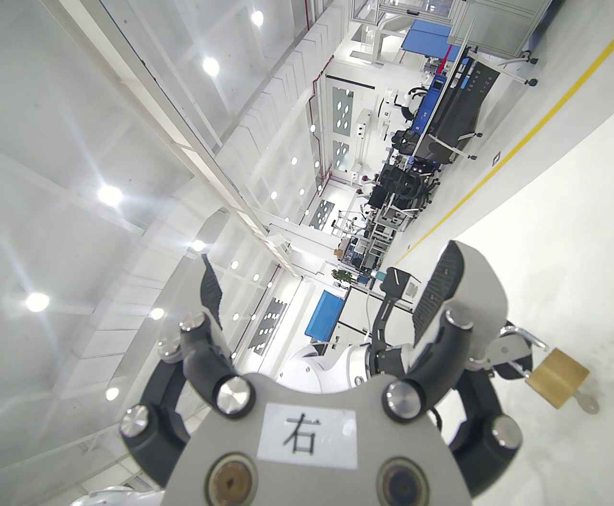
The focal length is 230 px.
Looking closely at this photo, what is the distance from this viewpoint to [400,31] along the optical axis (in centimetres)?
477.5

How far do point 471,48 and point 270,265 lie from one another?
6721 millimetres

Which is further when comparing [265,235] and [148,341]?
[265,235]

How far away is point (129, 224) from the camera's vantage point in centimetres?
332.9

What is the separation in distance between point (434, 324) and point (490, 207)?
2658 millimetres

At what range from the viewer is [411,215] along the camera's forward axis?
5.045 meters

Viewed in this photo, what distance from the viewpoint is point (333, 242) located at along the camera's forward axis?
6.314 metres

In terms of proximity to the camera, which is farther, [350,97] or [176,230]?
[350,97]

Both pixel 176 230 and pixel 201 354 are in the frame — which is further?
pixel 176 230

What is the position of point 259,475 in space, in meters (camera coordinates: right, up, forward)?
(-0.013, -0.057, 0.050)

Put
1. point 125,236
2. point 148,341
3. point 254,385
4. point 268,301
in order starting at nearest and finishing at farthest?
point 254,385
point 125,236
point 148,341
point 268,301

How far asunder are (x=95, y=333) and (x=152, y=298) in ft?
3.243

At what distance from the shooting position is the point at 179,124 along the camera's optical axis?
2.682 meters

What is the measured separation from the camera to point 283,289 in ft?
25.249

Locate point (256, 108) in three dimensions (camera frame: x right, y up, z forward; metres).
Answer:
(-1.054, 2.438, 4.272)

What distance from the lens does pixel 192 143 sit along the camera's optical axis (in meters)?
2.937

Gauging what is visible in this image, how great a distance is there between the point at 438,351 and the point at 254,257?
7019mm

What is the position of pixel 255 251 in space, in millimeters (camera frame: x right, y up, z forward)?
(-1656, -398, 6794)

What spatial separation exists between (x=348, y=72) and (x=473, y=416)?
7325mm

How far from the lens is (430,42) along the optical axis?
3.471 metres

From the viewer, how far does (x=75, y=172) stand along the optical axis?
2.552 m

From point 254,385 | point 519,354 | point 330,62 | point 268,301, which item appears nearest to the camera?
point 254,385

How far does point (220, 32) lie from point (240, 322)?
6.726m
